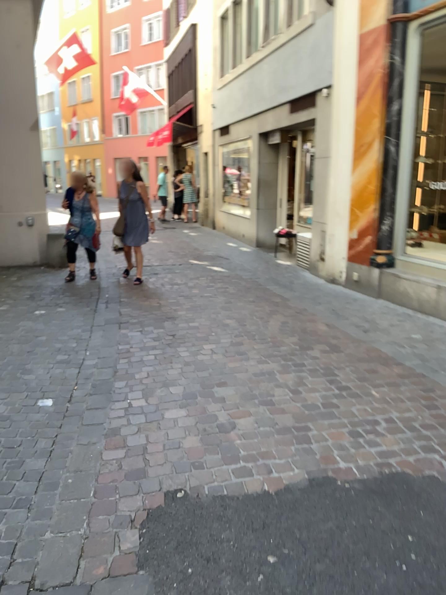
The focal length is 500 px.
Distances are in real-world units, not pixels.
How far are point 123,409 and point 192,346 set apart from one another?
1209 mm

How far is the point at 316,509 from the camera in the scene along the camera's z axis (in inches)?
82.9

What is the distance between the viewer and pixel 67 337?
14.6 feet

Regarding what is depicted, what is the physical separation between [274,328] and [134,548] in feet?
9.74

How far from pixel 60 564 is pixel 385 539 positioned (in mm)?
1232

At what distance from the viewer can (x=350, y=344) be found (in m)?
4.29

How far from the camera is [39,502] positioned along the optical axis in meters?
2.21

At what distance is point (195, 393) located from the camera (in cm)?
327

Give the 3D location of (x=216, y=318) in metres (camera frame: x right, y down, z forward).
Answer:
(-0.08, 0.23, 4.98)

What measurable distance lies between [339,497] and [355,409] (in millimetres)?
933

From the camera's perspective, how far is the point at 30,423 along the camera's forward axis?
2889mm

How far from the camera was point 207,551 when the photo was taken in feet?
6.16

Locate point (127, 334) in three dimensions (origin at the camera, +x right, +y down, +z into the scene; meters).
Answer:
(-0.87, 0.35, 4.53)

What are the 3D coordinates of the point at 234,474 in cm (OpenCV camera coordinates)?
(5, 85, 237)

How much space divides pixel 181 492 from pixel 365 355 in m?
2.25

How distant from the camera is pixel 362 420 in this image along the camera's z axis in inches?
114

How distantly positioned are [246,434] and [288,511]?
2.19ft

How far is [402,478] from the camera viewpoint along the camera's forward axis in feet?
7.64
